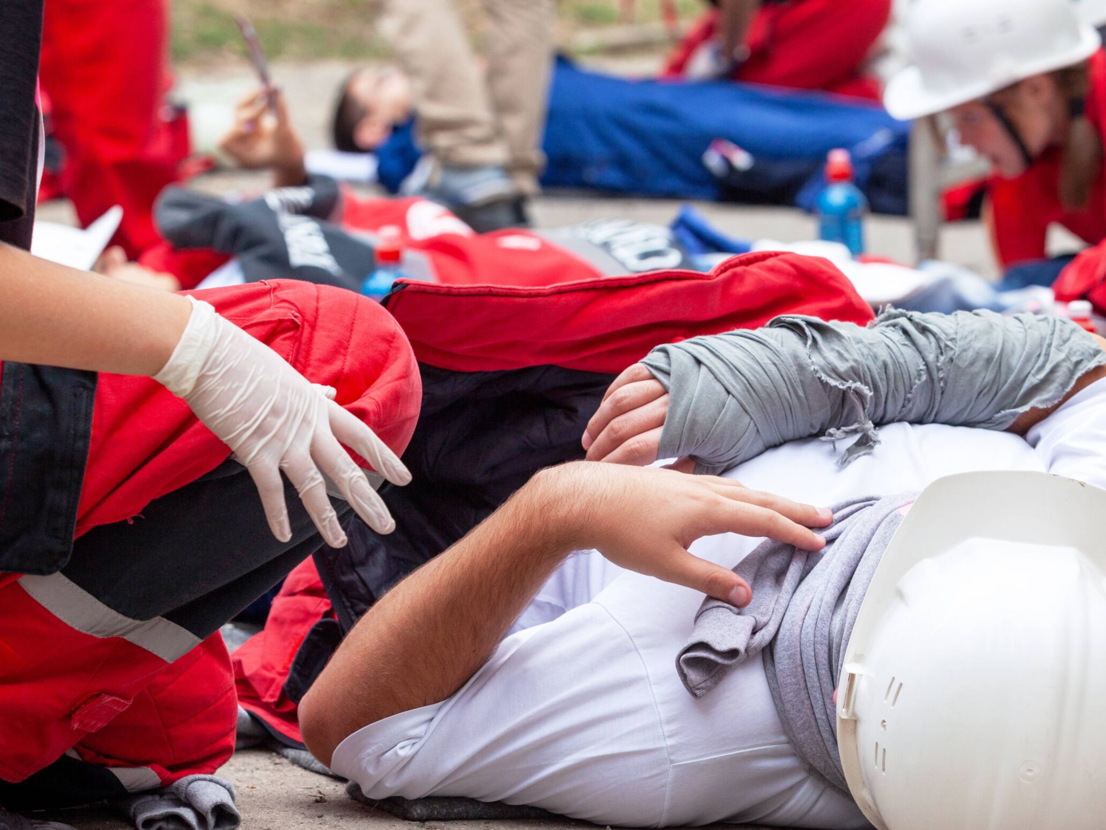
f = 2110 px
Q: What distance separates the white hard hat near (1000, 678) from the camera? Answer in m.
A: about 1.46 m
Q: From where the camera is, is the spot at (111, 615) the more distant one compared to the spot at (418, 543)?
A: no
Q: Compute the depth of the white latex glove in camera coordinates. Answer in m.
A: about 1.47 m
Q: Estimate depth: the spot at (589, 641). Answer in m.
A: about 1.65 m
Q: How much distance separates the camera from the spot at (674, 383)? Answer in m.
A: about 1.69 m
